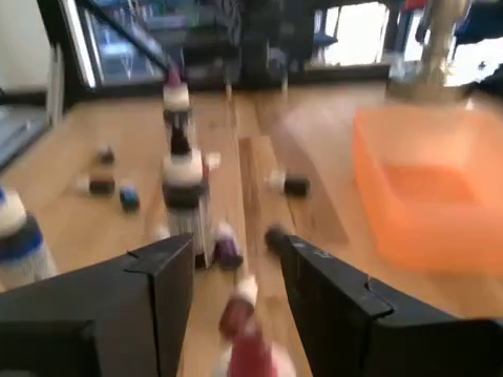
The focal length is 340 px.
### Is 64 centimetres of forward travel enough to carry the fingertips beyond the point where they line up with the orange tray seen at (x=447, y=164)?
yep

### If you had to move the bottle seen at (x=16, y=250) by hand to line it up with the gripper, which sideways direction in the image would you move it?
right

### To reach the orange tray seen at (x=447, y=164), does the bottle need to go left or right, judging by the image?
right

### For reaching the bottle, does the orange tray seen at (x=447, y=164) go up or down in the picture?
down

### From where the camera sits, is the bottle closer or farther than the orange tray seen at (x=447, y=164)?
closer

